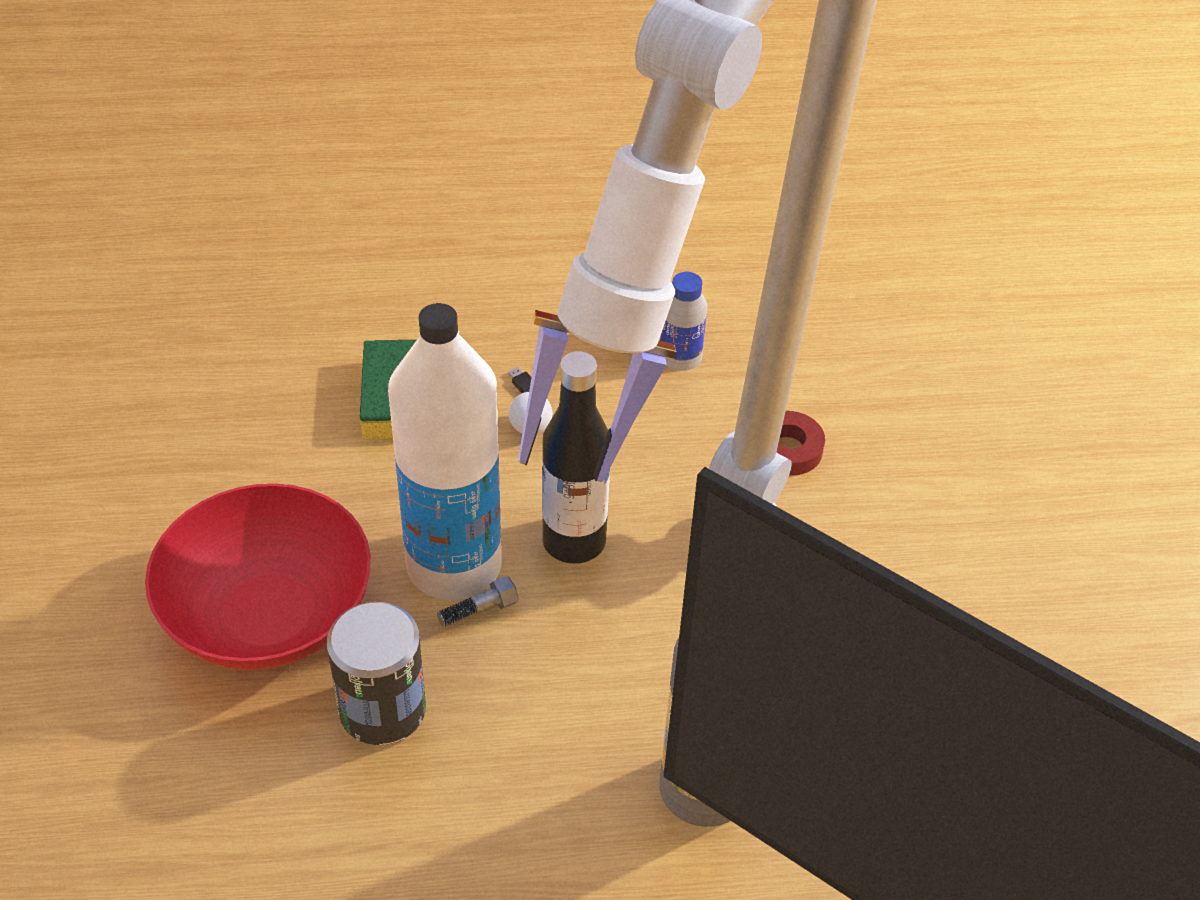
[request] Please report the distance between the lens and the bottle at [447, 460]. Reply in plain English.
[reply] About 1.30 meters.
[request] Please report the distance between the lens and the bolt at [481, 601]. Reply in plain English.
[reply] About 1.42 meters.
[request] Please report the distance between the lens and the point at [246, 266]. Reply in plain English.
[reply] About 1.73 meters.
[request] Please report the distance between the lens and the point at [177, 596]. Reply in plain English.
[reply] About 1.41 meters.
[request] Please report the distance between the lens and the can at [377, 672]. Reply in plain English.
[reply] About 1.26 meters.
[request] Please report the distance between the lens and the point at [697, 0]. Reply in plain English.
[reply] About 0.94 meters.
